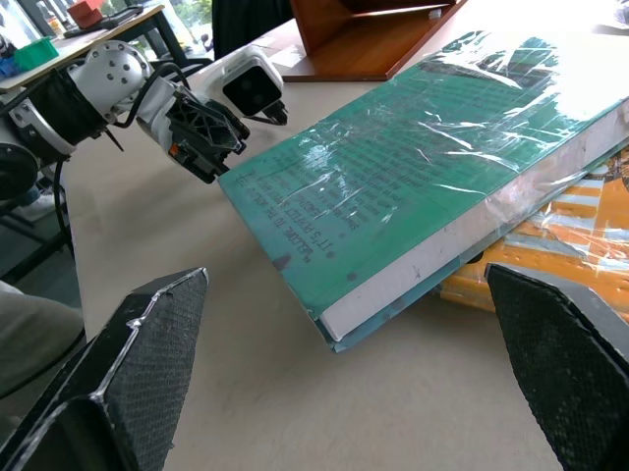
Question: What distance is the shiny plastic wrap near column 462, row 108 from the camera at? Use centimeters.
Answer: 23.3 cm

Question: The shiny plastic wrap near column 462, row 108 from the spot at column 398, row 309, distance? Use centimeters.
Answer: 13.7 cm

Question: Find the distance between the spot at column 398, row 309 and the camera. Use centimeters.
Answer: 17.1 cm

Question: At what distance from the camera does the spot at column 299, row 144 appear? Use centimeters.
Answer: 27.5 cm

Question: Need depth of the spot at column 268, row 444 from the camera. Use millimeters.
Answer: 178 mm

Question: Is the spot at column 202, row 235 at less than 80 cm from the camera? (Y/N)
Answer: Y

